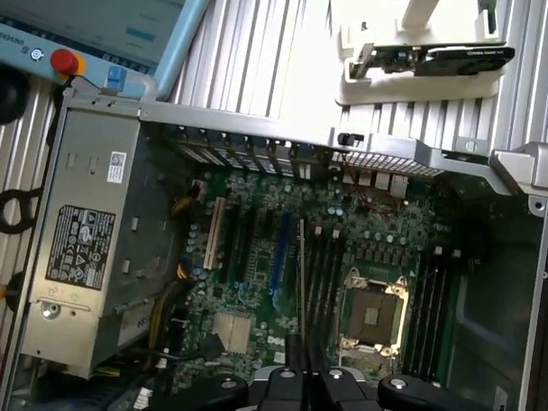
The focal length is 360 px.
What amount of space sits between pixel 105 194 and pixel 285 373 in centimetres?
24.1

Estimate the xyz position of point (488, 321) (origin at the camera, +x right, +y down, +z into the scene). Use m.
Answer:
(0.205, 0.110, 0.330)

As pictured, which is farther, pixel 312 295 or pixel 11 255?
pixel 11 255

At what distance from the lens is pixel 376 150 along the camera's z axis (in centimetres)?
27.4

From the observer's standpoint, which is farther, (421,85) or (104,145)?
(421,85)

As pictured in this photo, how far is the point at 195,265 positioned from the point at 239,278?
0.056 metres

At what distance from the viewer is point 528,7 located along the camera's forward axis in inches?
17.45

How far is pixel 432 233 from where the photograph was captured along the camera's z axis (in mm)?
409

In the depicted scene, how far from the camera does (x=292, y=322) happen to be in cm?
41.4

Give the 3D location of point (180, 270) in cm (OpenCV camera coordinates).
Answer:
(-10.5, 7.4, 39.9)

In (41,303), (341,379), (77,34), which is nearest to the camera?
(341,379)

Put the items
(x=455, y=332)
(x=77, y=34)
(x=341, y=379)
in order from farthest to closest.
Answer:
(x=77, y=34) → (x=455, y=332) → (x=341, y=379)

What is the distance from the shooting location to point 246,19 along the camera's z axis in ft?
1.559

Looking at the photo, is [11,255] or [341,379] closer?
[341,379]

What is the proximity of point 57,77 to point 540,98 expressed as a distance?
60.2cm

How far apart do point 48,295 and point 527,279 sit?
386 millimetres

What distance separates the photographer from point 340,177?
0.423 m

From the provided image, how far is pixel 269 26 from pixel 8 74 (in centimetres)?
36.0

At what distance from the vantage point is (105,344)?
30.5 cm

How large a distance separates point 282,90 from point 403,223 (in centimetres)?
22.6

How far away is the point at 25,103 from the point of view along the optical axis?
0.498 m

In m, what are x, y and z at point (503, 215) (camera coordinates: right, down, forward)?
(0.216, 0.010, 0.329)

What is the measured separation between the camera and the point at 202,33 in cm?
47.9
